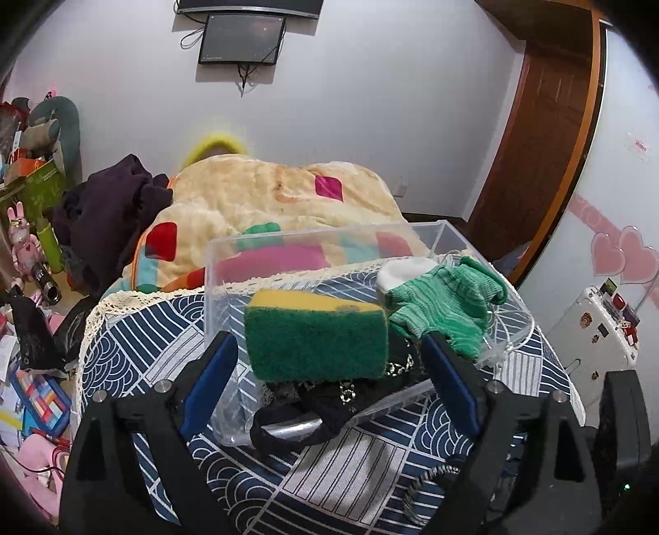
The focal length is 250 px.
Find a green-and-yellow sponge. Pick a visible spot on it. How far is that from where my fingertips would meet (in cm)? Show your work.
Where the fingertips would meet: pixel (329, 332), depth ~ 13.1 cm
Green-and-yellow sponge: pixel (317, 333), depth ~ 10.2 cm
Forward = object depth - fingertip depth = 10.2 - 13.1 = -2.9 cm
Right of the fingertips ~ -0.5 cm
Down from the fingertips ~ -0.7 cm
Distance = sqrt(forward**2 + right**2 + down**2) = sqrt((-2.9)**2 + (-0.5)**2 + (-0.7)**2) = 3.0 cm
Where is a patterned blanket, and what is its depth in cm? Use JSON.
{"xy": [267, 198], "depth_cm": 60.3}
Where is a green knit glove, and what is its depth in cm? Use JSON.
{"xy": [445, 304], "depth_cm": 17.4}
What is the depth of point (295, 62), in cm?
101.2
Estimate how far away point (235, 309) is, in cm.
23.6
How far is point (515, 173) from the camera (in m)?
1.578
